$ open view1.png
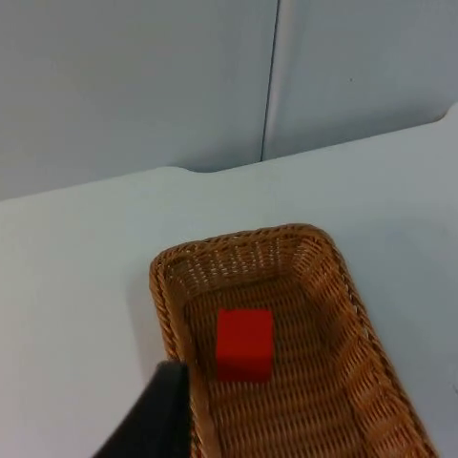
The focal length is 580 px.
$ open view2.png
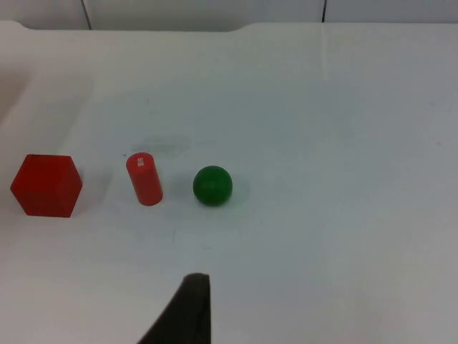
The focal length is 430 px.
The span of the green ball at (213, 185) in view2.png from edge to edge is 0.04 meters.
